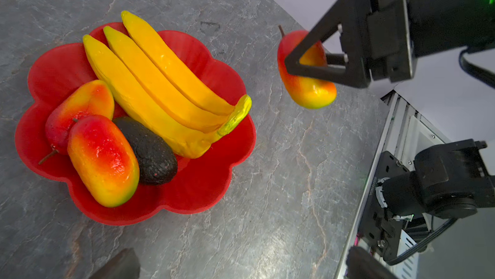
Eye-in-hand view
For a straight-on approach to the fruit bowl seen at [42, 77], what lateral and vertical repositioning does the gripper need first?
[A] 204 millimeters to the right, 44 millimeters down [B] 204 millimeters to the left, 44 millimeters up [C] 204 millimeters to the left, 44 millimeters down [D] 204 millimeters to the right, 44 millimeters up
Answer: B
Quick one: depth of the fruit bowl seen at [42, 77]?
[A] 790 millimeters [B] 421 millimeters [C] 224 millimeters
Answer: C
